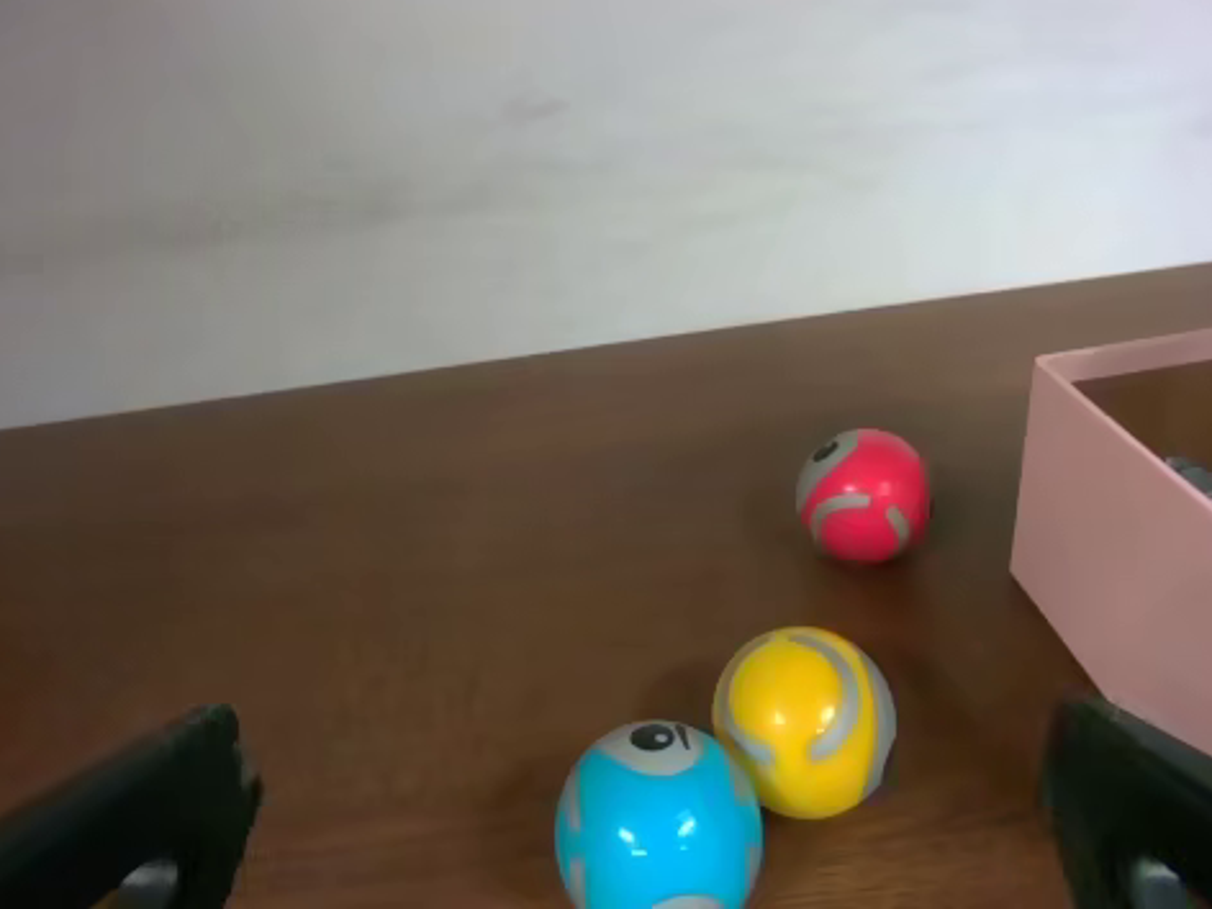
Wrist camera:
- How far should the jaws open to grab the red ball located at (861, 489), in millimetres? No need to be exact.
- 55 mm.
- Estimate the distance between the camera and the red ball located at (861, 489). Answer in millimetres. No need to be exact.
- 350 mm.
